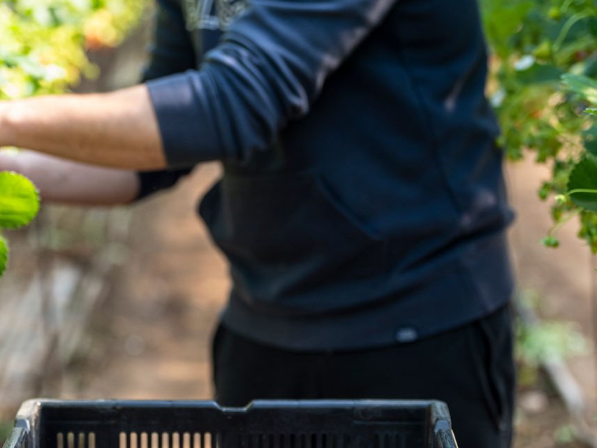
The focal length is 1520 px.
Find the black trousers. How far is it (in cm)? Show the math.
Pixel: (401, 377)
Opposite edges: (213, 353), (512, 406)
Apparent size = sqrt((512 - 213)^2 + (406 - 353)^2) = 304 px
Real size: about 37.5 cm
Distance = focal length * real size / apparent size = 1520 * 37.5 / 304 = 187.5 cm
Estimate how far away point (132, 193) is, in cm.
205.4
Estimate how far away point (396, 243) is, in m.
1.820
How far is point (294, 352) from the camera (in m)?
1.918
